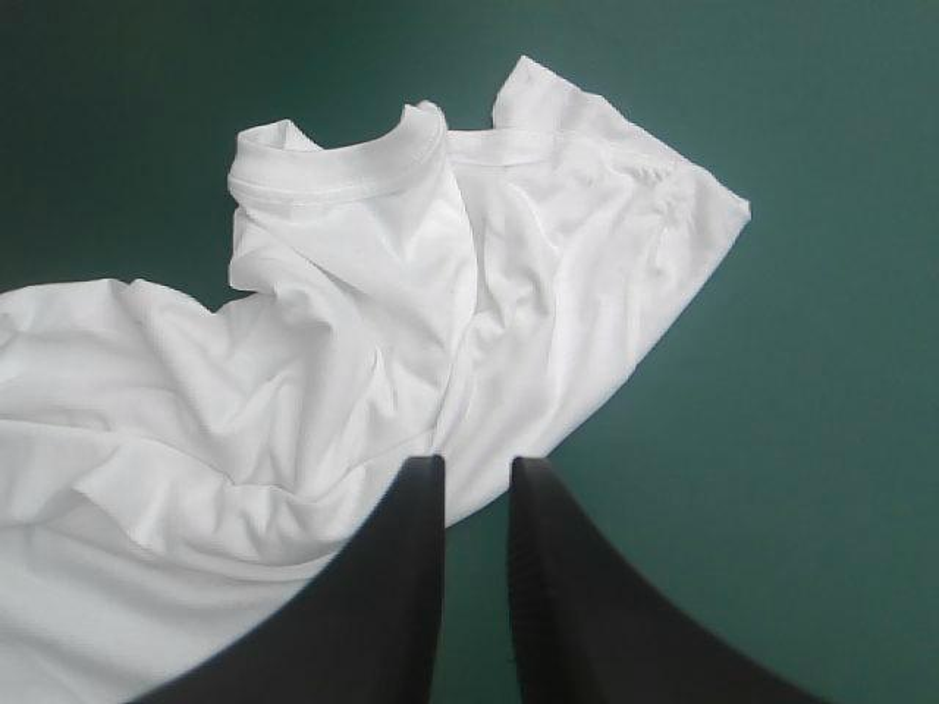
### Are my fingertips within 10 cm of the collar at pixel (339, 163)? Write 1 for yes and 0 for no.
0

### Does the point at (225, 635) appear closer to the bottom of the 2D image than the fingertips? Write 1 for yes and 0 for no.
1

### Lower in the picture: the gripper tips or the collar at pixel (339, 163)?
the gripper tips

